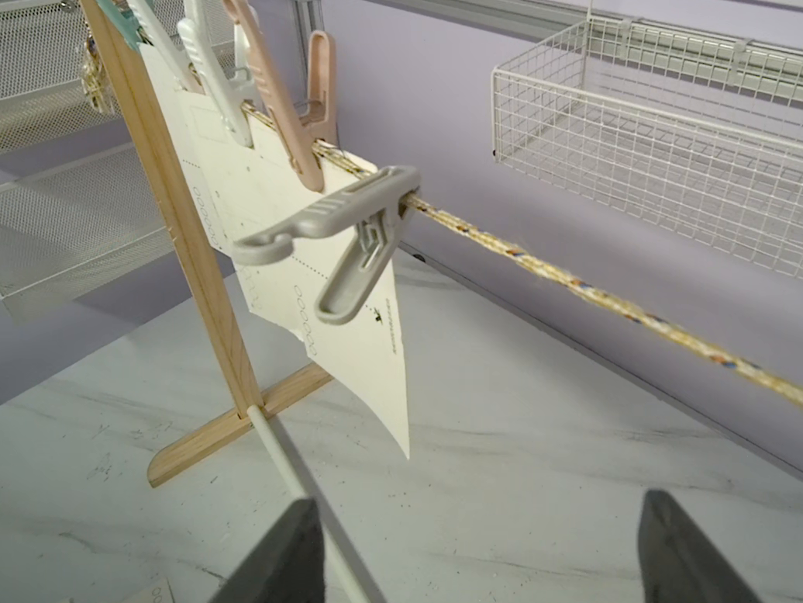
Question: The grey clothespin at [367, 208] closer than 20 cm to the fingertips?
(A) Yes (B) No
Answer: A

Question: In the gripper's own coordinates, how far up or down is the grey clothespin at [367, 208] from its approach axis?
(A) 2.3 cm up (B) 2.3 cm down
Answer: A

